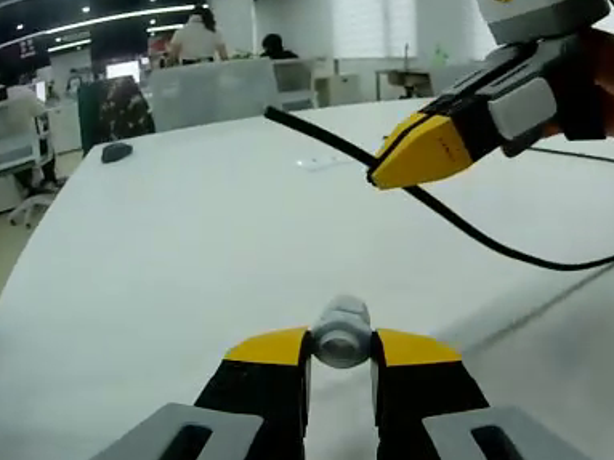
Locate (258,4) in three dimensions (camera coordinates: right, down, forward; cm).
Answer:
(-120.1, -497.9, 633.1)

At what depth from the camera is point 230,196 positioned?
0.483 meters

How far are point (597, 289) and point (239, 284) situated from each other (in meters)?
0.321

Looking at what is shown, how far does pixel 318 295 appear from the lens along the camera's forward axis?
0.902 ft

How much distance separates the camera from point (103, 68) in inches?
118.00

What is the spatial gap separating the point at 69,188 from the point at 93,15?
6.896 m

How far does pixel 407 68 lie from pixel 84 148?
128.09 inches

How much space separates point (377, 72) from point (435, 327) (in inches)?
140.56

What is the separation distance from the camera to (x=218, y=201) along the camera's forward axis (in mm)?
467

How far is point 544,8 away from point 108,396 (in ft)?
1.121

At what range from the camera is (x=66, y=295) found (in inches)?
10.71

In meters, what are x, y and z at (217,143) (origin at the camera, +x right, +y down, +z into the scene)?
(-0.225, -0.208, 0.801)

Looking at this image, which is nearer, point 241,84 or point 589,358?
point 589,358

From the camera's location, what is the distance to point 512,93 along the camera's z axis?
11.9 centimetres

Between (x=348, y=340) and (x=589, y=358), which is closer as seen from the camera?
(x=348, y=340)

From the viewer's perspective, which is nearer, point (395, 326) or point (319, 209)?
point (395, 326)

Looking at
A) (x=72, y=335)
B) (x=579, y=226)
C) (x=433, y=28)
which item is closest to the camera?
(x=72, y=335)

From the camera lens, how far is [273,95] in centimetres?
118.1

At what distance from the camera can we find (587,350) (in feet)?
0.551

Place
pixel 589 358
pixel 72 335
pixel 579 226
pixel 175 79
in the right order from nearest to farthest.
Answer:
pixel 589 358
pixel 72 335
pixel 579 226
pixel 175 79

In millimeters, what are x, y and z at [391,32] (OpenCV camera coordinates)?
(946, -2227, 3301)

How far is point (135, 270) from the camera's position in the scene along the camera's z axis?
1.035ft

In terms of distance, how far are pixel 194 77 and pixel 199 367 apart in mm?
1093
